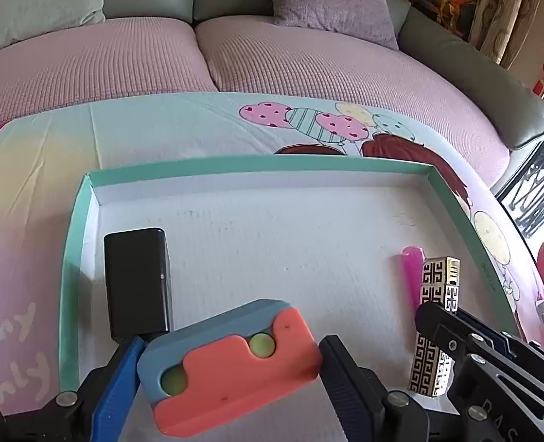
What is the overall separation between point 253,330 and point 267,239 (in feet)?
0.30

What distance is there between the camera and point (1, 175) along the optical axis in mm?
184

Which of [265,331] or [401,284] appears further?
[401,284]

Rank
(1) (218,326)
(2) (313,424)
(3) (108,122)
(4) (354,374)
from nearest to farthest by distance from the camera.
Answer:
(4) (354,374)
(1) (218,326)
(2) (313,424)
(3) (108,122)

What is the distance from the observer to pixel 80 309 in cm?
13.0

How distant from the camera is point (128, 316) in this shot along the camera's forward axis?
110mm

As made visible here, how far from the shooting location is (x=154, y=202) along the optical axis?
0.19m

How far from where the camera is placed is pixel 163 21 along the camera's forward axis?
606 millimetres

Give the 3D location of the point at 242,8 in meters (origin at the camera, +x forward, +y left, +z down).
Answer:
(0.693, 0.055, -0.614)

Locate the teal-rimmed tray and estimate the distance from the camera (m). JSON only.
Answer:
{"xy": [69, 268], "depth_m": 0.127}

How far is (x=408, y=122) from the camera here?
385 millimetres

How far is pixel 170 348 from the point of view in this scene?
0.10m

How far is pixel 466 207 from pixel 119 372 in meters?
0.34

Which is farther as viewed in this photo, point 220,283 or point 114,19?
point 114,19

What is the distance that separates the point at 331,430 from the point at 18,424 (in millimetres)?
145

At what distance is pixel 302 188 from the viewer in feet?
0.76

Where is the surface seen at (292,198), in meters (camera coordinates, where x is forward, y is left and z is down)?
(0.222, -0.016, -0.017)

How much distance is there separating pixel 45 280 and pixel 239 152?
0.18 meters
